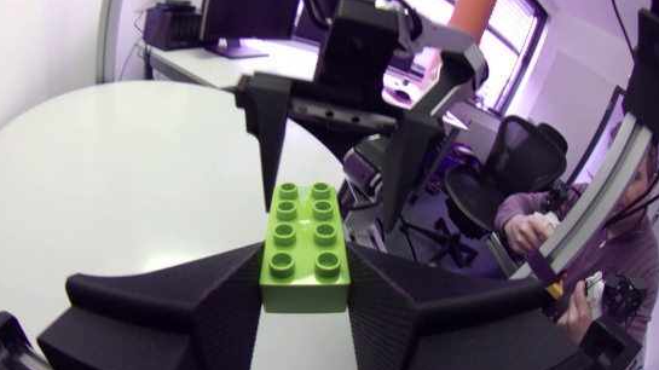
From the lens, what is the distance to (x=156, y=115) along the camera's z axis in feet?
1.93

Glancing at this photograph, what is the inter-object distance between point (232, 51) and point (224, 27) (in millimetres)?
227

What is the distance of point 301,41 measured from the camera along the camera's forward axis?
1.99 meters

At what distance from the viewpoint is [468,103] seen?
2770 millimetres

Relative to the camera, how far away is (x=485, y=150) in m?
3.10

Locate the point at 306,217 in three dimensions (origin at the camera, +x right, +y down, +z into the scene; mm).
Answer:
(-10, 14, 121)

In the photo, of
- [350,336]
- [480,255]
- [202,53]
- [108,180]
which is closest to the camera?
[350,336]

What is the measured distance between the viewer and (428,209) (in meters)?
2.04

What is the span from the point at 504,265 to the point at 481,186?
1.03 metres

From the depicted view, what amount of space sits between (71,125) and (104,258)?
1.381ft

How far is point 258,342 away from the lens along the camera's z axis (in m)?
0.30

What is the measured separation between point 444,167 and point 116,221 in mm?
2489

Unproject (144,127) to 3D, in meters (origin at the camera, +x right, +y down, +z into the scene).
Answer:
(-0.436, -0.135, 0.535)

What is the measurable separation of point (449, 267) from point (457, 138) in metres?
1.85

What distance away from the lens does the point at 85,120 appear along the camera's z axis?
0.46m

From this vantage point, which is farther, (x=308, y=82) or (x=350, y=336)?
(x=350, y=336)

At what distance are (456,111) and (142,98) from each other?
2.98 meters

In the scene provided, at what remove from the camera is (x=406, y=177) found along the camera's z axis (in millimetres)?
171

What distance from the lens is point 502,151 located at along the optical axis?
58.30 inches

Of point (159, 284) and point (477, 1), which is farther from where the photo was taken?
point (477, 1)

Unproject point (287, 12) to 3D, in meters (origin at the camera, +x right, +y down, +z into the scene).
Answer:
(-0.218, -0.965, 1.313)

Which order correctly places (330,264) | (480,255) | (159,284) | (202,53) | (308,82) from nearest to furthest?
(159,284) < (330,264) < (308,82) < (202,53) < (480,255)

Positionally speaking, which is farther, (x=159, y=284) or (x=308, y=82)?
(x=308, y=82)
